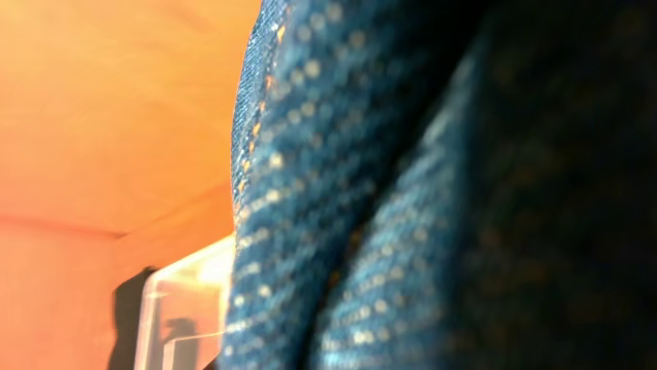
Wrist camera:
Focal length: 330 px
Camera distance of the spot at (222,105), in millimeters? ~512 millimeters
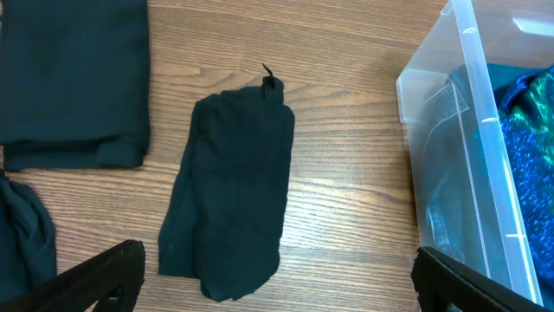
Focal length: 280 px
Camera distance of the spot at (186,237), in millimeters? ~258 millimeters
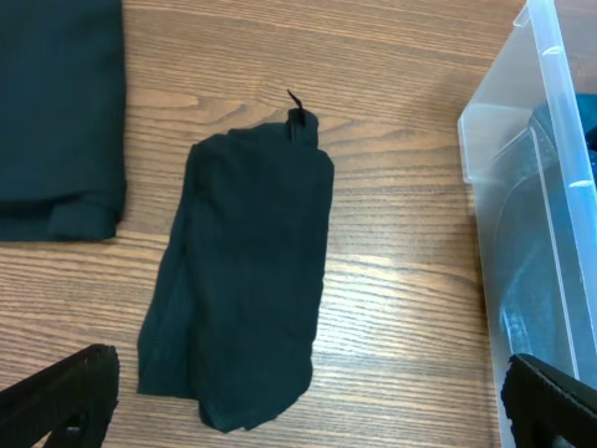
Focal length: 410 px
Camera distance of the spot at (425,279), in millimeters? ~307 millimeters
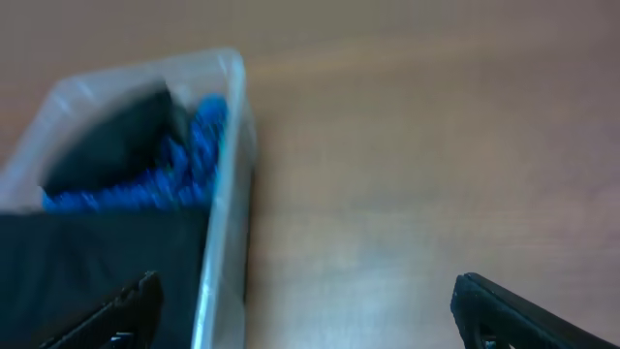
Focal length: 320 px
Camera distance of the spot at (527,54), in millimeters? ~519 millimeters
